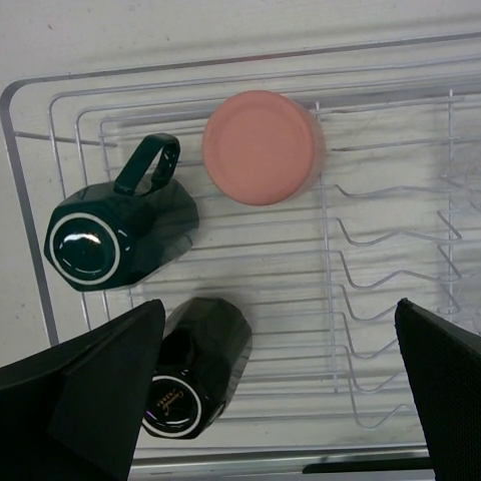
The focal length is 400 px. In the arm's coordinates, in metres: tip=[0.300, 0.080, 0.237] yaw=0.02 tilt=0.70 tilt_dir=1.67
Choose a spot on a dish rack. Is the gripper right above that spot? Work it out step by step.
Dish rack: pixel (317, 266)
Where the gripper would land: (294, 222)
Offset right in the picture ≈ 0.022 m
Offset up in the picture ≈ -0.042 m
Picture right, in the arm's axes = (cos(yaw), sin(yaw)) = (cos(0.02), sin(0.02)) = (1.000, 0.020)
Picture up, in the arm's axes = (-sin(yaw), cos(yaw)) = (-0.020, 1.000)
Move = offset right × picture right + offset up × picture up = 0.022 × (1.000, 0.020) + (-0.042) × (-0.020, 1.000) = (0.023, -0.042) m
Target = tip + move = (0.300, 0.080) + (0.023, -0.042) = (0.323, 0.038) m
Length of the move = √(0.023² + (-0.042)²) = 0.048 m
Lined up (within 0.02 m)? 0.048 ≥ 0.02, so no
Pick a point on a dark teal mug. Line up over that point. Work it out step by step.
Dark teal mug: pixel (112, 232)
Where the gripper would land: (294, 222)
Offset right in the picture ≈ -0.108 m
Offset up in the picture ≈ 0.009 m (as if seen from straight overhead; perspective puts the point's pixel below the landing spot)
Picture right, in the arm's axes = (cos(yaw), sin(yaw)) = (cos(0.02), sin(0.02)) = (1.000, 0.020)
Picture up, in the arm's axes = (-sin(yaw), cos(yaw)) = (-0.020, 1.000)
Move = offset right × picture right + offset up × picture up = -0.108 × (1.000, 0.020) + 0.009 × (-0.020, 1.000) = (-0.108, 0.007) m
Target = tip + move = (0.300, 0.080) + (-0.108, 0.007) = (0.192, 0.087) m
Length of the move = √((-0.108)² + 0.007²) = 0.108 m
Lined up before moving (within 0.02 m)? 0.108 ≥ 0.02, so no
